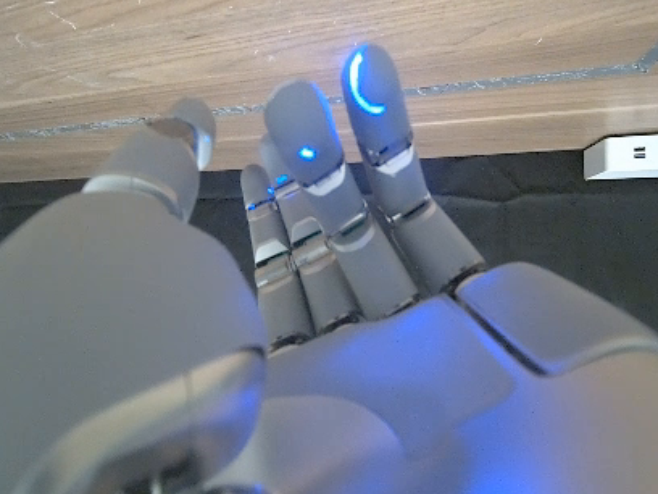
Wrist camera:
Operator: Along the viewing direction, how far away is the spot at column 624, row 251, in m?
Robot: 0.541
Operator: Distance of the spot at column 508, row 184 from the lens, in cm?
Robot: 57.9
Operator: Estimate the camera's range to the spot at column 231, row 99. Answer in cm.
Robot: 38.2
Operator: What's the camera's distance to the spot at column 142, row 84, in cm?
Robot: 35.0
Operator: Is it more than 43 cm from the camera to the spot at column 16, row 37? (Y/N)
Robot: N
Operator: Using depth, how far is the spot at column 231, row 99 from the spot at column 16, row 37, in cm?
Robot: 17.1
